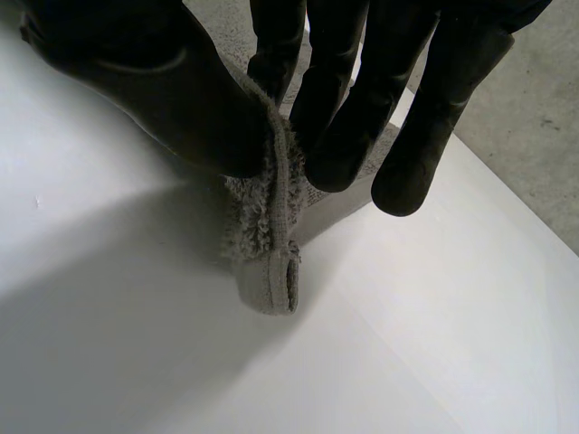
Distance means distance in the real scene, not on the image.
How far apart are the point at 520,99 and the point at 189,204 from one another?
0.609 metres

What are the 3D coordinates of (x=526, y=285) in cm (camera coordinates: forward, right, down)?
(36.5, 24.9, 7.4)

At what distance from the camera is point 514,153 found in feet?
1.966

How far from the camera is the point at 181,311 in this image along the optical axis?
5.55 inches

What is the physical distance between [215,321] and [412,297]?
14.4cm

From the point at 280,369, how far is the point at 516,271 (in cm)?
32.7

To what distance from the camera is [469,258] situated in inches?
12.68

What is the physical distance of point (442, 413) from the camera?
18.7cm

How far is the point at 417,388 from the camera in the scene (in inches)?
7.40

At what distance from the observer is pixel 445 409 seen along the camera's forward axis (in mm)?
190

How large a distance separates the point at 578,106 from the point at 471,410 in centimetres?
55.0

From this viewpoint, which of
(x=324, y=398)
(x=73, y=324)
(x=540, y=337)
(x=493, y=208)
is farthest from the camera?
(x=493, y=208)

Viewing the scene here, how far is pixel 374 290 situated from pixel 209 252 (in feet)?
0.356

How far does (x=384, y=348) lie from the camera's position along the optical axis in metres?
0.192

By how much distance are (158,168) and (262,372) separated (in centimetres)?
10.8

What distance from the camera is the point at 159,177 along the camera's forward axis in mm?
175

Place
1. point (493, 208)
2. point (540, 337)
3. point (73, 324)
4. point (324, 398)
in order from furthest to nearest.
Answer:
point (493, 208) → point (540, 337) → point (324, 398) → point (73, 324)

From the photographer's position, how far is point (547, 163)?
0.580 m

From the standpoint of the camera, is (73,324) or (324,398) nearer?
(73,324)

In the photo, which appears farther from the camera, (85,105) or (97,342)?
(85,105)

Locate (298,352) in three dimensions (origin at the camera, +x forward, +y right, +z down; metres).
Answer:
(0.160, 0.005, 0.062)

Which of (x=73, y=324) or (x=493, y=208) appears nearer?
(x=73, y=324)

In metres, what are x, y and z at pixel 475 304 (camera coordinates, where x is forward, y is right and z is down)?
(0.277, 0.148, 0.071)
